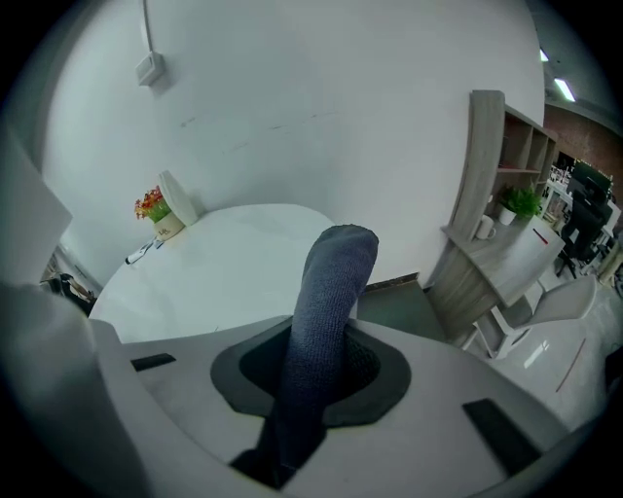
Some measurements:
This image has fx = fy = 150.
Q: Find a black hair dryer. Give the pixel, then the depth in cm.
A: I can't see the black hair dryer here.
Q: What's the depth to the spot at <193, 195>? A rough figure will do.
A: It's 45 cm away.
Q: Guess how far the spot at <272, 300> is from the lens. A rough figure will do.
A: That's 16 cm.
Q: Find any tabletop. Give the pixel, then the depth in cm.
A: <233, 273>, 21 cm
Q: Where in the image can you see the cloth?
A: <336, 283>
